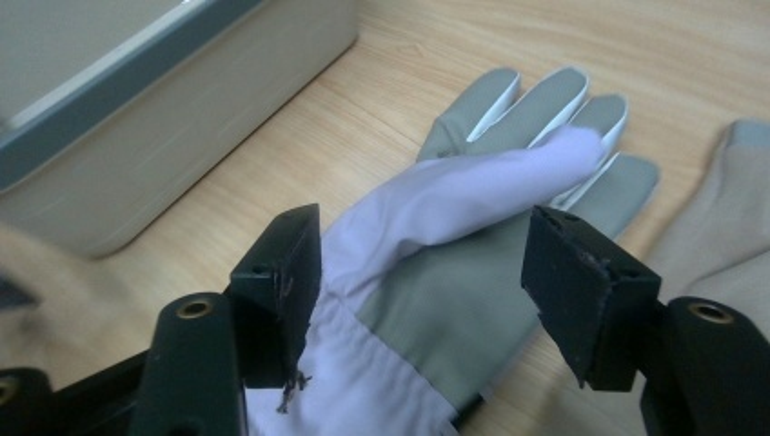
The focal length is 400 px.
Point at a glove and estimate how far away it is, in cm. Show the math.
Position in the image: (424, 322)
Edges: (360, 202), (524, 337)
Size in the image = √((524 - 360)² + (337 - 202)²) = 212 px
Physical size ≈ 9.3 cm
Depth = focal length × physical size / size in the image = 400 × 9.3 / 212 = 17.5 cm
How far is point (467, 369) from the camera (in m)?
0.152
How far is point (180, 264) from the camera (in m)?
0.219
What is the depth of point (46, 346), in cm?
20.4
